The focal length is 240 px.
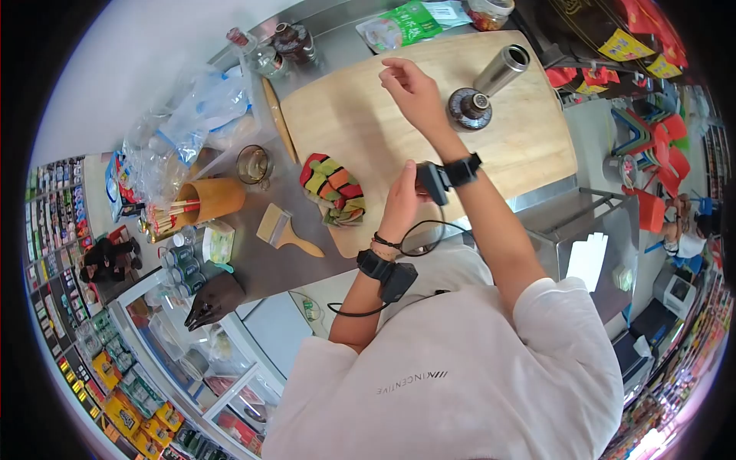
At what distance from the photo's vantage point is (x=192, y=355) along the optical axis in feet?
3.742

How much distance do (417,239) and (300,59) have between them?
0.619 meters

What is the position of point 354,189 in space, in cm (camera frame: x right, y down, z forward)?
(-7.0, -11.8, 56.2)

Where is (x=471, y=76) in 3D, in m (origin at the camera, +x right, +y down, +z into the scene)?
(0.241, -0.440, 0.500)

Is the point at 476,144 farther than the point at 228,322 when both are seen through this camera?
No

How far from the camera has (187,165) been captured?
417 mm

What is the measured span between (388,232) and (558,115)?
0.703m

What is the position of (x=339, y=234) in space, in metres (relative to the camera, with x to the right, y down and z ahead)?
(-0.116, -0.010, 0.631)

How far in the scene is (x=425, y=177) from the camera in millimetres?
340

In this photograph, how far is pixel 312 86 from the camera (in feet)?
1.770

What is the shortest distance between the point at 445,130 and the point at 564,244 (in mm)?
1071

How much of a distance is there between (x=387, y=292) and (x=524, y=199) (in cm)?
53.8

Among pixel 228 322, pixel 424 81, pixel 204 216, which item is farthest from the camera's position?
pixel 228 322

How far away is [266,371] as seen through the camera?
1.005m

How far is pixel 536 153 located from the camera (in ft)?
1.828

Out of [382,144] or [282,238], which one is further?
[282,238]

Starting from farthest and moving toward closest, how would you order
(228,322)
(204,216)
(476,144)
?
1. (228,322)
2. (204,216)
3. (476,144)

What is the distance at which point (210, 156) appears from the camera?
0.605m

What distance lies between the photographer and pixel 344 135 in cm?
56.5

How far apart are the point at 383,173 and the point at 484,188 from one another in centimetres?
31.7

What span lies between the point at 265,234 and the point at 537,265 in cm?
70.2

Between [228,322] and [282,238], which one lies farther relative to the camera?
[228,322]

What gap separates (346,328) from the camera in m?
0.388
